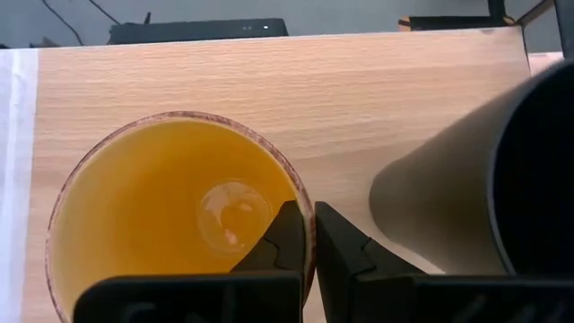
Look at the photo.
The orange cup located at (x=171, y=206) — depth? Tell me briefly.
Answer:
The orange cup located at (x=171, y=206) sits about 5.3 inches away.
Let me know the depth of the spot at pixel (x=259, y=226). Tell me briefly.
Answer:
Around 5.8 inches.
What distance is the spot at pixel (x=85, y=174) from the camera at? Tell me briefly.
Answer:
Looks like 3.9 inches.
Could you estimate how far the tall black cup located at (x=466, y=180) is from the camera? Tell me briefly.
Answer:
That's 3.0 inches.
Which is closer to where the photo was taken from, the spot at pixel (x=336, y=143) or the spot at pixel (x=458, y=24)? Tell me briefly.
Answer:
I'd say the spot at pixel (x=336, y=143).
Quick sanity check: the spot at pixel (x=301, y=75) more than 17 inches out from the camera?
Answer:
No
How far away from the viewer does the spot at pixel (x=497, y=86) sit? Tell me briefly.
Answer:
It's about 7.9 inches away.
